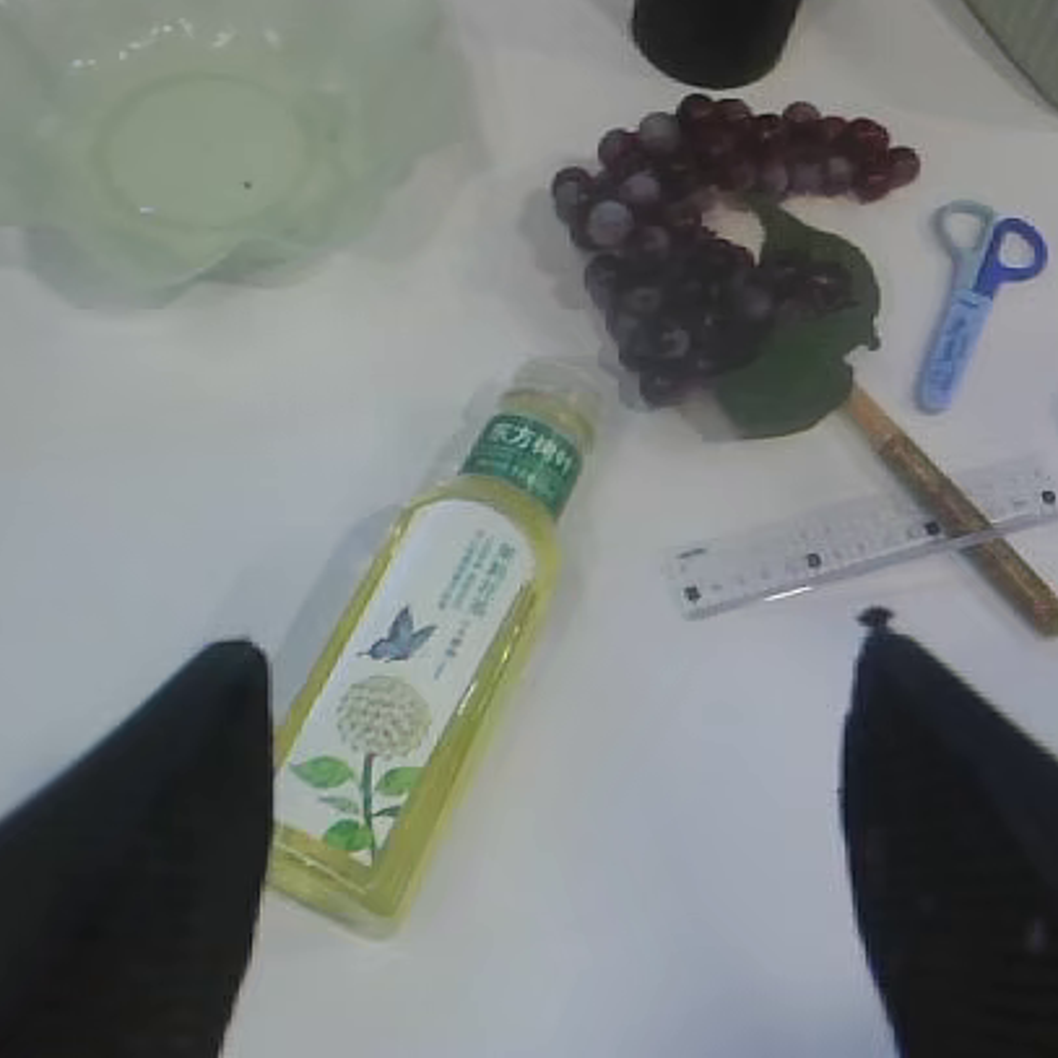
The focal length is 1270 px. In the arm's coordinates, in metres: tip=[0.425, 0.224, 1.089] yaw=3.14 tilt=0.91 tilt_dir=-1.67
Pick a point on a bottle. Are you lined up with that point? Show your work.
Bottle: at (383, 734)
Spot straight below the gripper: (402, 1034)
Offset right in the picture ≈ -0.013 m
Offset up in the picture ≈ 0.076 m
Picture right, in the arm's axes = (cos(yaw), sin(yaw)) = (cos(3.14), sin(3.14)) = (-1.000, 0.002)
Picture up, in the arm's axes = (-sin(yaw), cos(yaw)) = (-0.002, -1.000)
Move = offset right × picture right + offset up × picture up = -0.013 × (-1.000, 0.002) + 0.076 × (-0.002, -1.000) = (0.013, -0.076) m
Goal = tip + move = (0.425, 0.224) + (0.013, -0.076) = (0.438, 0.148) m
Distance to move = √(0.013² + (-0.076)²) = 0.077 m
Lined up (within 0.02 m)? 0.077 ≥ 0.02, so no
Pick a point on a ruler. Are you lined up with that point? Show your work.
Ruler: at (861, 536)
Spot straight below the gripper: (402, 1034)
Offset right in the picture ≈ 0.170 m
Offset up in the picture ≈ 0.177 m
Picture right, in the arm's axes = (cos(yaw), sin(yaw)) = (cos(3.14), sin(3.14)) = (-1.000, 0.002)
Picture up, in the arm's axes = (-sin(yaw), cos(yaw)) = (-0.002, -1.000)
Move = offset right × picture right + offset up × picture up = 0.170 × (-1.000, 0.002) + 0.177 × (-0.002, -1.000) = (-0.170, -0.177) m
Goal = tip + move = (0.425, 0.224) + (-0.170, -0.177) = (0.255, 0.047) m
Distance to move = √((-0.170)² + (-0.177)²) = 0.245 m
Lined up (within 0.02 m)? 0.245 ≥ 0.02, so no
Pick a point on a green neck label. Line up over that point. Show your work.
Green neck label: at (521, 448)
Spot straight below the gripper: (402, 1034)
Offset right in the picture ≈ 0.029 m
Offset up in the picture ≈ 0.183 m
Picture right, in the arm's axes = (cos(yaw), sin(yaw)) = (cos(3.14), sin(3.14)) = (-1.000, 0.002)
Picture up, in the arm's axes = (-sin(yaw), cos(yaw)) = (-0.002, -1.000)
Move = offset right × picture right + offset up × picture up = 0.029 × (-1.000, 0.002) + 0.183 × (-0.002, -1.000) = (-0.029, -0.183) m
Goal = tip + move = (0.425, 0.224) + (-0.029, -0.183) = (0.396, 0.041) m
Distance to move = √((-0.029)² + (-0.183)²) = 0.185 m
Lined up before moving (within 0.02 m)? 0.185 ≥ 0.02, so no
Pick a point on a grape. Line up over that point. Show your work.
Grape: at (606, 227)
Spot straight below the gripper: (402, 1034)
Offset right in the picture ≈ 0.061 m
Offset up in the picture ≈ 0.285 m
Picture right, in the arm's axes = (cos(yaw), sin(yaw)) = (cos(3.14), sin(3.14)) = (-1.000, 0.002)
Picture up, in the arm's axes = (-sin(yaw), cos(yaw)) = (-0.002, -1.000)
Move = offset right × picture right + offset up × picture up = 0.061 × (-1.000, 0.002) + 0.285 × (-0.002, -1.000) = (-0.062, -0.285) m
Goal = tip + move = (0.425, 0.224) + (-0.062, -0.285) = (0.363, -0.061) m
Distance to move = √((-0.062)² + (-0.285)²) = 0.292 m
Lined up before moving (within 0.02 m)? 0.292 ≥ 0.02, so no
